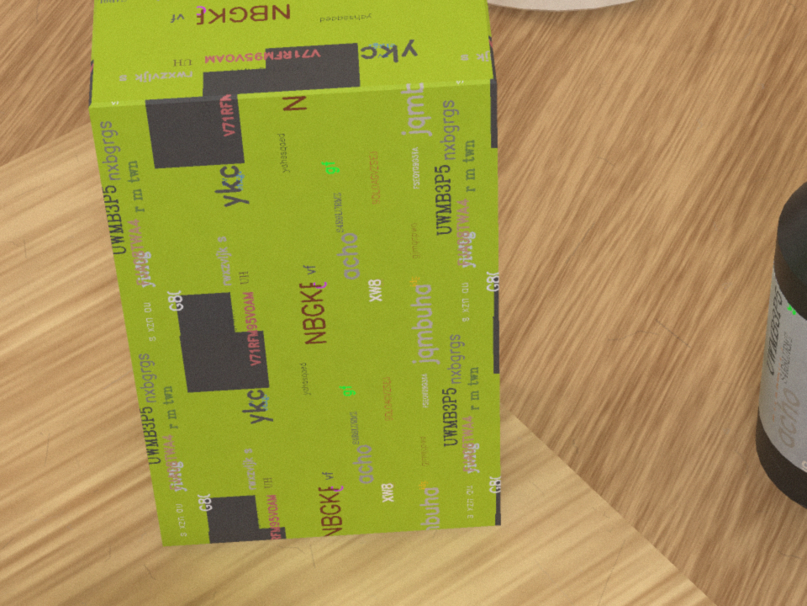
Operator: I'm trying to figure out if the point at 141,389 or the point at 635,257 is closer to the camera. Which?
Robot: The point at 141,389 is closest.
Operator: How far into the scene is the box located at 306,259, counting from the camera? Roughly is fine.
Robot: 605 mm or so.
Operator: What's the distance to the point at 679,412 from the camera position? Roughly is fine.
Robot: 712 mm, roughly.
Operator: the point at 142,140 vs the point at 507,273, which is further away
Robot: The point at 507,273 is the farther one.
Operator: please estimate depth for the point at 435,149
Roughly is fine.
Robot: Looks like 580 mm.
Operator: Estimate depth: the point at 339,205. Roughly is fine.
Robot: 592 mm, roughly.
